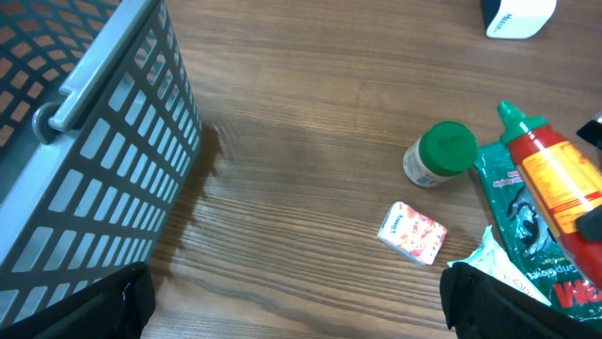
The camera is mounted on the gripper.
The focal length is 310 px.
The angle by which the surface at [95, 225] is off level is 86°.
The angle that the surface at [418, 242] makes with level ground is 6°.
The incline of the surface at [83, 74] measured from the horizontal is 4°.
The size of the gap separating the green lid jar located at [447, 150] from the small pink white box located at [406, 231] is 3.7 cm.
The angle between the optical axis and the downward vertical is 18°.
